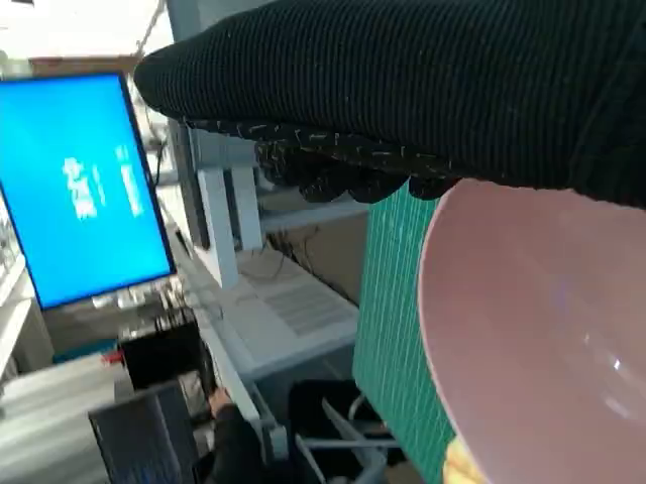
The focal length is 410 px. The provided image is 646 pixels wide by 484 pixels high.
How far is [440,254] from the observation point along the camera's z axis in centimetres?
20.0

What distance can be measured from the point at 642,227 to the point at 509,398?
0.10 metres

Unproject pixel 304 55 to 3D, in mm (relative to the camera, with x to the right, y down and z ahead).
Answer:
(-3, -31, 67)

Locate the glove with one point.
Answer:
[424, 91]

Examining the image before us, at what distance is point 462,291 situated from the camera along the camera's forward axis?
20.7 centimetres

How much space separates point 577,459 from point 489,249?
4.01 inches

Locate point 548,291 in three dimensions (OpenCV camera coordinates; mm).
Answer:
(109, 25, 195)

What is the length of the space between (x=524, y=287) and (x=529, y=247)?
2.2 centimetres

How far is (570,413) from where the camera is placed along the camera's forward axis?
191mm

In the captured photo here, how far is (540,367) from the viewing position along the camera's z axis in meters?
0.20

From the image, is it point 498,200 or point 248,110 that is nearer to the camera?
point 248,110

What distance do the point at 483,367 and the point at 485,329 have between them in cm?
2.0

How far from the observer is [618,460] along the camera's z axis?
173mm

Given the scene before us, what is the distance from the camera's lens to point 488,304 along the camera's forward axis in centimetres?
20.6

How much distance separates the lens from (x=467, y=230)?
192 mm

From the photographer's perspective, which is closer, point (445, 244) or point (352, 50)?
point (352, 50)

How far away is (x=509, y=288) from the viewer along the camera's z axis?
20.1 centimetres
